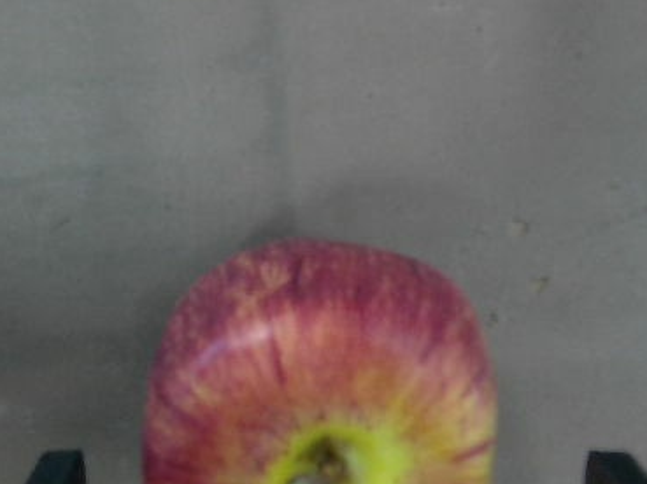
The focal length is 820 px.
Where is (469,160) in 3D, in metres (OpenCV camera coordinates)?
(0.030, -0.017, 0.172)

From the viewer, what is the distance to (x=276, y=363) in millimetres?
116

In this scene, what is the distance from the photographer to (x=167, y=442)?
0.119 m

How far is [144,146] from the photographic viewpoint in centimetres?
16.5

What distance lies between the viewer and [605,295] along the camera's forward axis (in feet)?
0.599

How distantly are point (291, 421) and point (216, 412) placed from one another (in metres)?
0.011

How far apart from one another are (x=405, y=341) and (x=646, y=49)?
0.092 metres

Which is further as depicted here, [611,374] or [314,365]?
[611,374]

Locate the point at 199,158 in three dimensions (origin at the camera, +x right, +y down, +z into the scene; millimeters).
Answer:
(-26, -17, 167)

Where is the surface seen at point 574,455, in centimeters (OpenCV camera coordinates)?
(5.6, 4.8, 19.1)

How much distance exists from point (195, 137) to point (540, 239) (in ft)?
0.250

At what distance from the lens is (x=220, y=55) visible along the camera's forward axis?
162 millimetres

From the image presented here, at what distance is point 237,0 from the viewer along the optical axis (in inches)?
6.30

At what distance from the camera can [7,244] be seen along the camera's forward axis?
0.549 ft

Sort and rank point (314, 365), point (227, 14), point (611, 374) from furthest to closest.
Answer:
point (611, 374) > point (227, 14) > point (314, 365)

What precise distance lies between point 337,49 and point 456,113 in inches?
1.10

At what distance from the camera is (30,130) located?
16.2 centimetres

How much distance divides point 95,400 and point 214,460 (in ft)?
0.227

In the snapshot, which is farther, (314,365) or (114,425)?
(114,425)

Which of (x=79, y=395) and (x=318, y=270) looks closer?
(x=318, y=270)

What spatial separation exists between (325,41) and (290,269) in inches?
2.35

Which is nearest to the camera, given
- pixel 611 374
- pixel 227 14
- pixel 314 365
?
pixel 314 365

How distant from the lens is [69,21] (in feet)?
0.518
